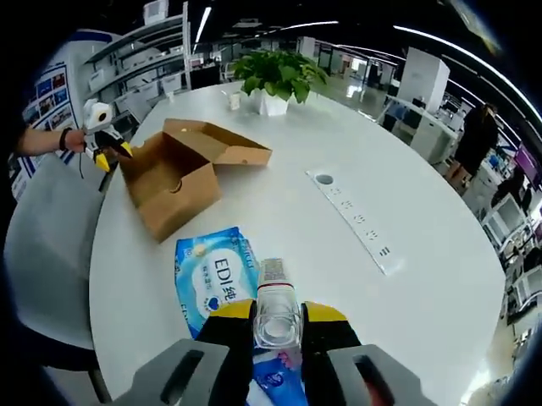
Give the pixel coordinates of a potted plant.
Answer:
(279, 76)

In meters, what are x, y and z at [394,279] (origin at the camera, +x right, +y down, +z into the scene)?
(0.207, 0.111, 0.256)

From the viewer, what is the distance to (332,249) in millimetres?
292

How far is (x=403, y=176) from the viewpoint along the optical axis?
1.498ft

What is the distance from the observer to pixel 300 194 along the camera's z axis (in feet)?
1.20

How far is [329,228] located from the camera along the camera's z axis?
31.8cm

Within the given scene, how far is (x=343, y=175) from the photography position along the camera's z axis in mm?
422

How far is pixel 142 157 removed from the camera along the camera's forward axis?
0.38m

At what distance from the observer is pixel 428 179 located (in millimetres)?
472

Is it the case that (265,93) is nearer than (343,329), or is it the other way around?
(343,329)

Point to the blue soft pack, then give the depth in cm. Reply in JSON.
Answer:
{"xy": [217, 279], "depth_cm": 21.3}

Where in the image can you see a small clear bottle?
[274,309]

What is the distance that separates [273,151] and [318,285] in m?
0.36

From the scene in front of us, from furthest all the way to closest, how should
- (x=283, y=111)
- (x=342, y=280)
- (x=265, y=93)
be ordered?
(x=283, y=111), (x=265, y=93), (x=342, y=280)

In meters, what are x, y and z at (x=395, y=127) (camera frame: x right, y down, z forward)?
(2.455, -1.900, 2.811)

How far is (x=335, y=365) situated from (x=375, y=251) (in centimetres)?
29.4

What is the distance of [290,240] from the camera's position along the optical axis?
299 mm

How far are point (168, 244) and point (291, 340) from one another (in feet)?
0.93

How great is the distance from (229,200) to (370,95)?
221.31 inches

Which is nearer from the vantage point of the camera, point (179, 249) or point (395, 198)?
point (179, 249)
